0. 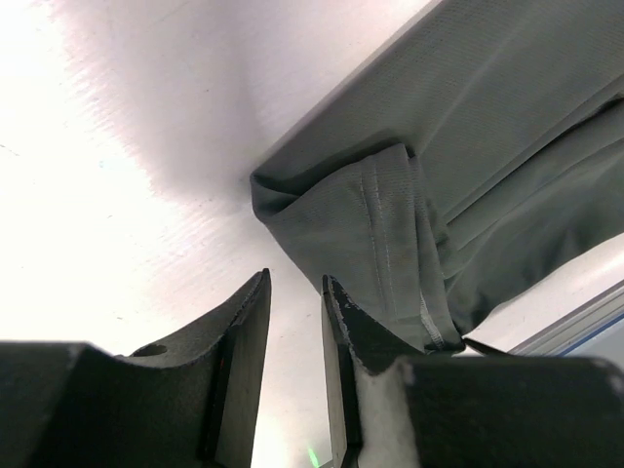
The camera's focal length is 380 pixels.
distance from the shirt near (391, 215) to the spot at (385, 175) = 2 cm
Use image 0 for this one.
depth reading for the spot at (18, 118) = 12 cm
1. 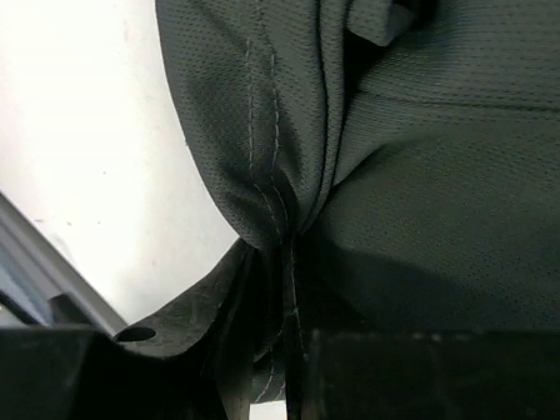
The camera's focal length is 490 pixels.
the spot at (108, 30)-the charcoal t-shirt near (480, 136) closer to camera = The charcoal t-shirt near (480, 136)
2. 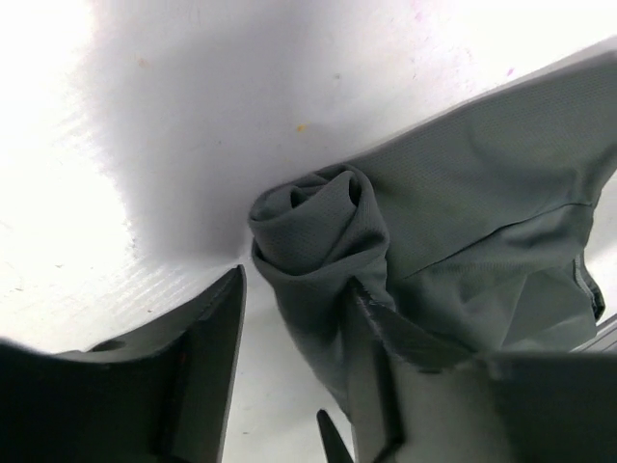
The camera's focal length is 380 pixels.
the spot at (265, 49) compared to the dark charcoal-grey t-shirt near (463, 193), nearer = The spot at (265, 49)
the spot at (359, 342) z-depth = 10 cm
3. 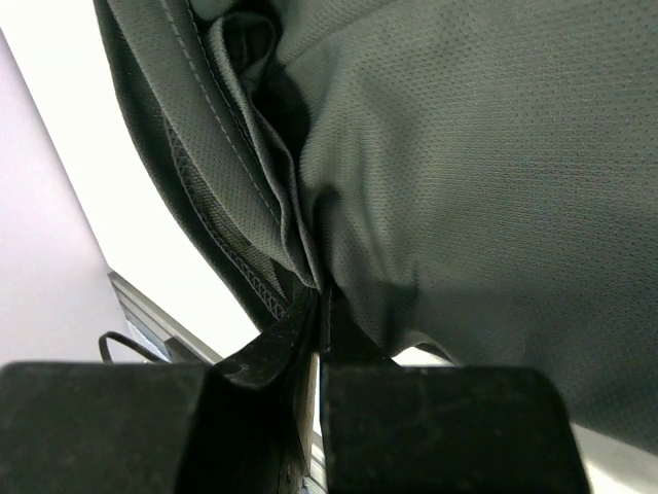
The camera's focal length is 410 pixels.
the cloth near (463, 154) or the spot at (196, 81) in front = The cloth near (463, 154)
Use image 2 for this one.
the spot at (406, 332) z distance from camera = 9 cm
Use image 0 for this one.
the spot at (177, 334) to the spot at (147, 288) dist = 11 cm
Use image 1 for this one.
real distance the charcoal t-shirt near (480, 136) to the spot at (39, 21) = 25 cm
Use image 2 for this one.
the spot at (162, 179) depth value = 13 cm
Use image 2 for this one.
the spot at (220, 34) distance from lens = 11 cm
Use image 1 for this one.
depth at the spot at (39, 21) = 25 cm
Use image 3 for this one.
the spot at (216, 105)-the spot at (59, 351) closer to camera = The spot at (216, 105)
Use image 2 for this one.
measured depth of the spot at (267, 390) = 21 cm
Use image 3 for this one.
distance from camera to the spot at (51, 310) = 51 cm
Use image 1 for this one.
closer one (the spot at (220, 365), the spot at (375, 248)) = The spot at (220, 365)
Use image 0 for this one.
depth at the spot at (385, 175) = 16 cm
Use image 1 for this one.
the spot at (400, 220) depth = 11 cm
